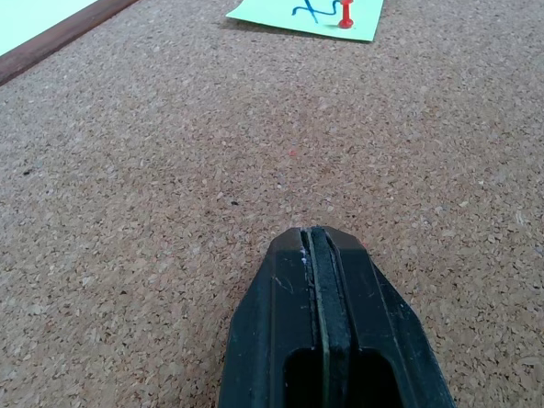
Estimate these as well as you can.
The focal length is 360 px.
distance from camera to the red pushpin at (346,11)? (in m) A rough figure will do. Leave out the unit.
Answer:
0.19
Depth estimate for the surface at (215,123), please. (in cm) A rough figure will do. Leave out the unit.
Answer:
14
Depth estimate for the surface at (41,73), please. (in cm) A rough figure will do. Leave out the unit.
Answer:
17
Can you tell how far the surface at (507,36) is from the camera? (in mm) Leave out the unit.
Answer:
171
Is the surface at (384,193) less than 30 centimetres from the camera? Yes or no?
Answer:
Yes.
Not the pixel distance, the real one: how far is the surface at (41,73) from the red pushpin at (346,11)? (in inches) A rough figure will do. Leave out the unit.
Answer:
6
